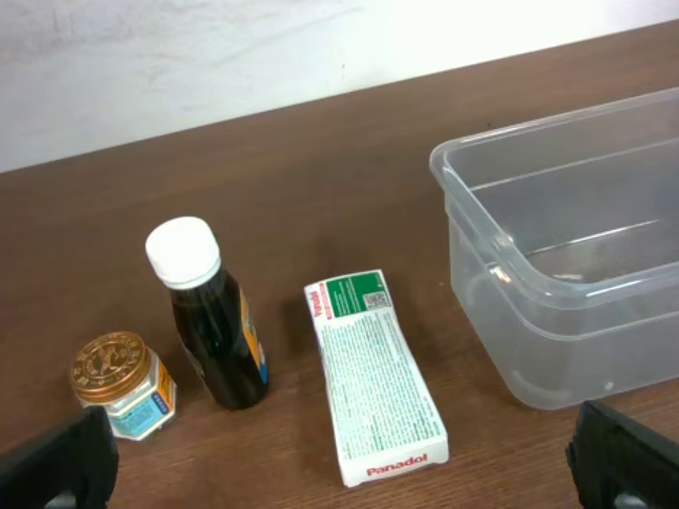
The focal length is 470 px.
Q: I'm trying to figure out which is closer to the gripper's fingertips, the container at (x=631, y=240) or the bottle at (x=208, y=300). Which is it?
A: bottle
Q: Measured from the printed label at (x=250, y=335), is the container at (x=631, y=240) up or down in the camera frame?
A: up
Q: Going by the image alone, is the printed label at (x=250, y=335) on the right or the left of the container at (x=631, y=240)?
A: left
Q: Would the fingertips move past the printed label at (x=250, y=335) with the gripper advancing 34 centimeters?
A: yes
